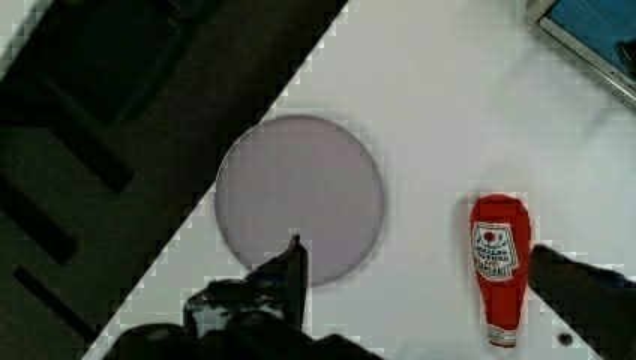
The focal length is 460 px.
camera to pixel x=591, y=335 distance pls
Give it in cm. 13.2 centimeters
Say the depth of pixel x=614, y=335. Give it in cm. 12.1 centimeters
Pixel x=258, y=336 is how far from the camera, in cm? 9.5 centimeters
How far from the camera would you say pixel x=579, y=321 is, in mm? 137 millimeters
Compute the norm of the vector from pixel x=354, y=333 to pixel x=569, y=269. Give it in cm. 39.7 centimeters
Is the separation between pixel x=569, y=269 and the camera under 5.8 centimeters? No
